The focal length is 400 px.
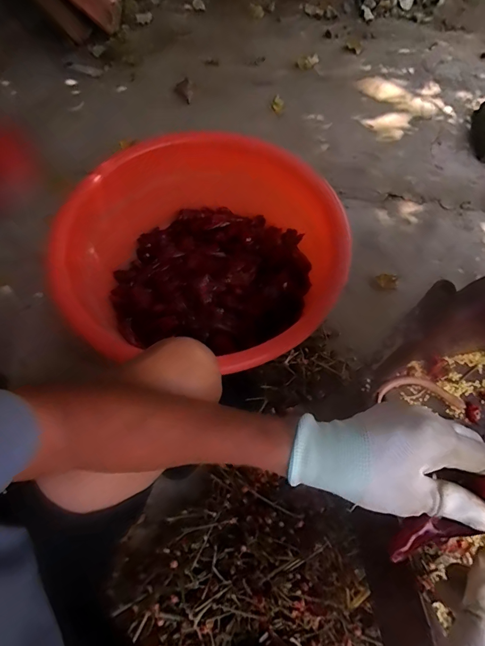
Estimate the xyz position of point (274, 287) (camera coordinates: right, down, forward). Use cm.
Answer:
(6.7, -7.5, 84.2)

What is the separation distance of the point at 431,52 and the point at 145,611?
1683 mm

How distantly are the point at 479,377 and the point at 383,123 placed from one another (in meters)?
0.955

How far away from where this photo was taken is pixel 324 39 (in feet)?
4.361

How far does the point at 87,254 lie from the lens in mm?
857

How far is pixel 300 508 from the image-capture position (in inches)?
26.79

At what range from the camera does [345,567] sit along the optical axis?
2.117 ft

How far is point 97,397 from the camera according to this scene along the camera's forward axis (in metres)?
0.327

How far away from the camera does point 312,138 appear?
113.9cm

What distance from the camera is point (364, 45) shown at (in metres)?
1.323

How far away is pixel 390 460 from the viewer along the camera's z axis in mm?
261

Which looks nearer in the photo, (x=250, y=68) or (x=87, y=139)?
(x=250, y=68)

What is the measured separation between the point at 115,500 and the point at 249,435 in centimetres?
20.7

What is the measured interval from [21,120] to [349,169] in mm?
1063

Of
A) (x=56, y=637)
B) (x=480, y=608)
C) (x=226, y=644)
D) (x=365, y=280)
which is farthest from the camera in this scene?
(x=365, y=280)

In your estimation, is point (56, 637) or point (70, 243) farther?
point (70, 243)

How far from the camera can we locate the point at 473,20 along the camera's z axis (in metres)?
1.378

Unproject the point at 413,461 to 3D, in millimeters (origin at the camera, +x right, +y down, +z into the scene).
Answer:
(112, 90, 259)

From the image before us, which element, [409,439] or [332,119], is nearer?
[409,439]

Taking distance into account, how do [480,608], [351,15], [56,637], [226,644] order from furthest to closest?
[351,15], [226,644], [56,637], [480,608]

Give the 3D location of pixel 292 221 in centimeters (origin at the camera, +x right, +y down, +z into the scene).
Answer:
(12.7, -25.8, 100.5)

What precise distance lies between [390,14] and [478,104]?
49.1cm

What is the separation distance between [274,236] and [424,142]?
56.7 cm
